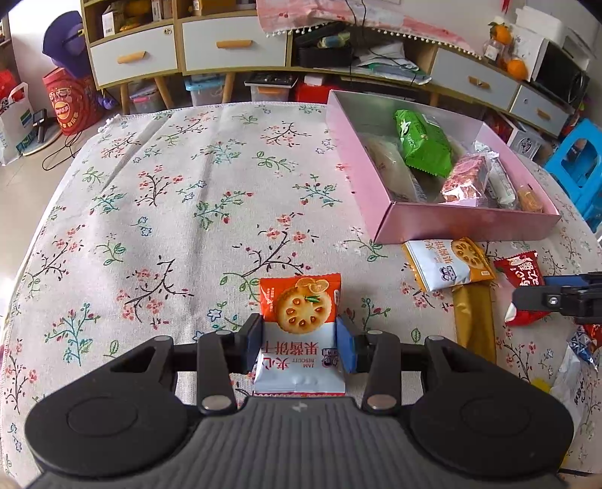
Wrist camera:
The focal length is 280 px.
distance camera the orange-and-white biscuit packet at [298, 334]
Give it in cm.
13.5
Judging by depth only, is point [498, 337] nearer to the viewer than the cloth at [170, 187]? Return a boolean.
true
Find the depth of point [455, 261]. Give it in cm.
19.0
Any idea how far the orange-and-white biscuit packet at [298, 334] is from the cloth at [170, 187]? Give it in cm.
18.7
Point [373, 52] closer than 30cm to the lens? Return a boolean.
false
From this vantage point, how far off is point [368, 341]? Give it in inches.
3.8
